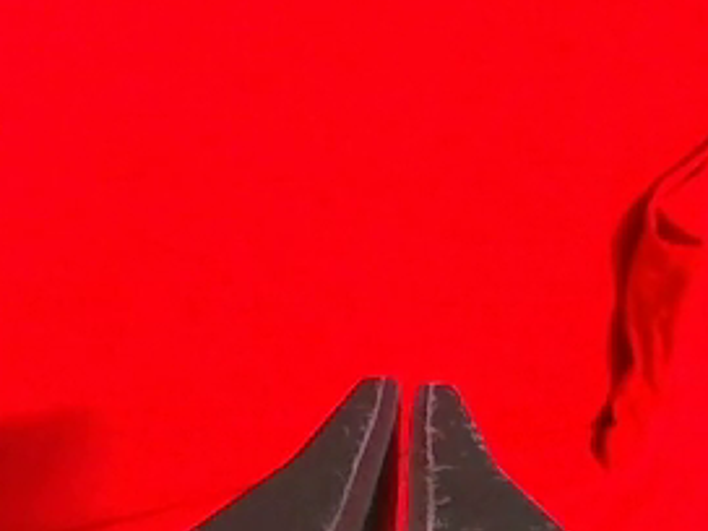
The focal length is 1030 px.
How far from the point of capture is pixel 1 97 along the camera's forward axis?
0.615ft

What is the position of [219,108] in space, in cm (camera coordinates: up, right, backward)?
(3.3, -2.8, -21.9)

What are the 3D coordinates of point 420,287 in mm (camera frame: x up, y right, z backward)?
(-6, 18, -270)

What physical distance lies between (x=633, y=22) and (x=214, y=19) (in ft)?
0.51

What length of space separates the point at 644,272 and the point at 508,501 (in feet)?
0.81

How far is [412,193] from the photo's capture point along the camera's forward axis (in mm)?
261

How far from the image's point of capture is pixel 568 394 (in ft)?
1.07

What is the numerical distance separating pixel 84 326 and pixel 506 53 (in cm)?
13.8

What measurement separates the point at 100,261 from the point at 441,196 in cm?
9.8

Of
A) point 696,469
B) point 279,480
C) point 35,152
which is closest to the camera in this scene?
point 279,480

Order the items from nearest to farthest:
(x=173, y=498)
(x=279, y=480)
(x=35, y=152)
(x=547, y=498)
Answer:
(x=279, y=480) < (x=35, y=152) < (x=173, y=498) < (x=547, y=498)

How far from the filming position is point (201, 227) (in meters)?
0.22

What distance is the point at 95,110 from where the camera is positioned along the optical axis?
0.20m

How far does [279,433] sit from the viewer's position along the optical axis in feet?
0.80

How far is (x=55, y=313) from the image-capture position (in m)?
0.20

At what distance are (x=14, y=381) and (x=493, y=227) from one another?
0.14 m

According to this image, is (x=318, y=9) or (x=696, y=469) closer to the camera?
(x=318, y=9)

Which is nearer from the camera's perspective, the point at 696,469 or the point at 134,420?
the point at 134,420

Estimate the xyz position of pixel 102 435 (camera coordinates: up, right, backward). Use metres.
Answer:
(-0.035, -0.051, -0.212)

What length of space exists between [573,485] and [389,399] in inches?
8.18

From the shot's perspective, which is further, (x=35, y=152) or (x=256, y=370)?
(x=256, y=370)

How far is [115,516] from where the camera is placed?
0.22 meters

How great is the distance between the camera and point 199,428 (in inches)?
8.99
